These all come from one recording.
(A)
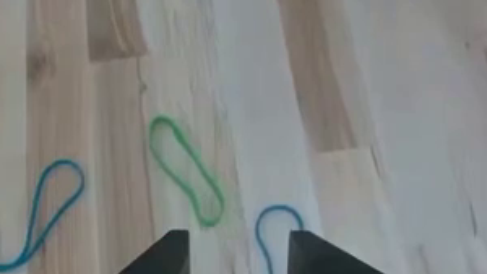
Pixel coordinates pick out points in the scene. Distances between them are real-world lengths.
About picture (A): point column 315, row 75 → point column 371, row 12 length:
6 centimeters
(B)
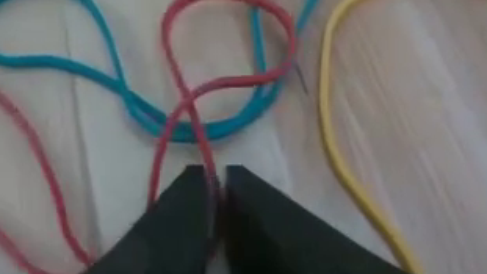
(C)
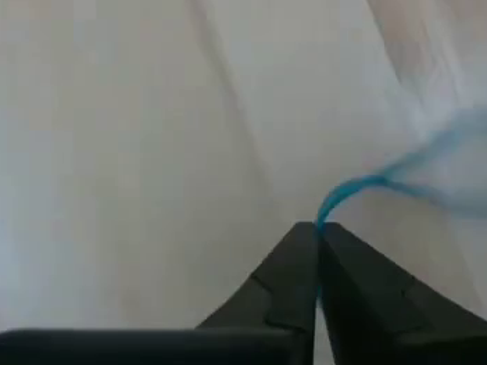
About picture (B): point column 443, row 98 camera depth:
12 centimeters
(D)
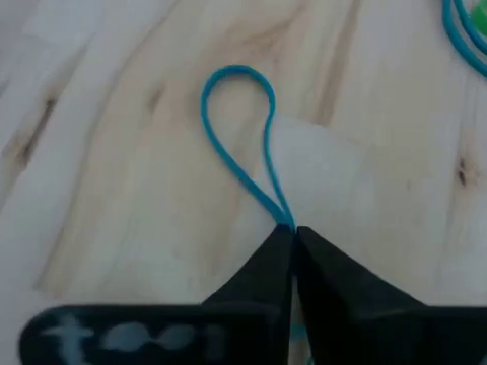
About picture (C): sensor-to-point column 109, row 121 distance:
14 centimeters
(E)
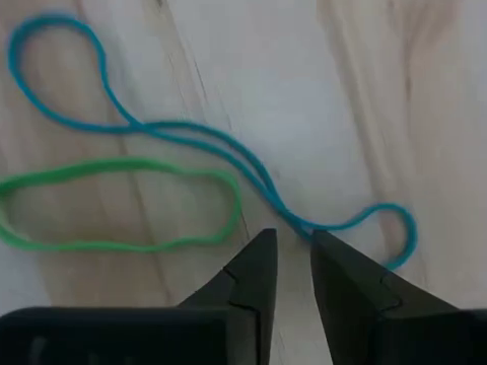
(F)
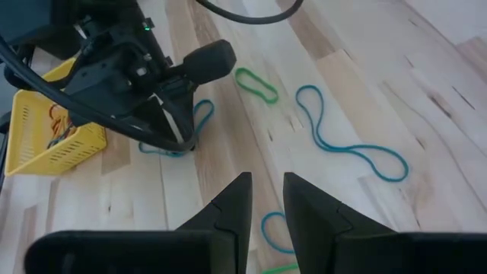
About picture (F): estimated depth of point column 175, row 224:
27 centimeters
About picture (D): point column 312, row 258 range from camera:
8 centimeters
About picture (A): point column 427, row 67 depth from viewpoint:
35 centimeters
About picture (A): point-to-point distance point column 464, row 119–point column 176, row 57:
18 centimeters
